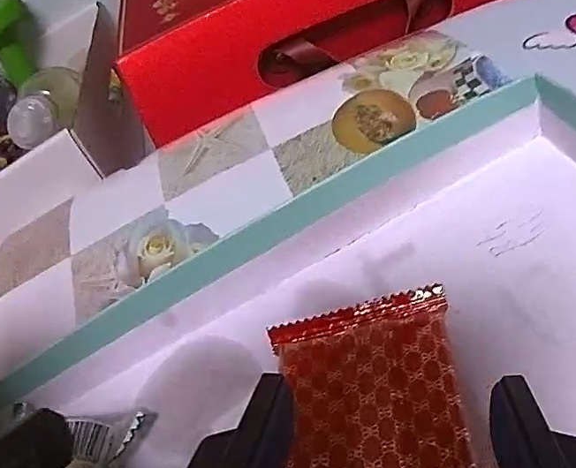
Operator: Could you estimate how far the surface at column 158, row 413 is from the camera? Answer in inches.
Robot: 8 inches
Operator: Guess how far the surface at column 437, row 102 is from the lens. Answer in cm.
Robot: 25 centimeters
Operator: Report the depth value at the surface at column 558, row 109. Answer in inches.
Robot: 7 inches
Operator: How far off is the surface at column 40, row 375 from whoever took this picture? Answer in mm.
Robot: 208 millimeters
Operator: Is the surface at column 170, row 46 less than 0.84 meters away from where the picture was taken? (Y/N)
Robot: Y
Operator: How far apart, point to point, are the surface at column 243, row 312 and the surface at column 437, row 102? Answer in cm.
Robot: 14 centimeters
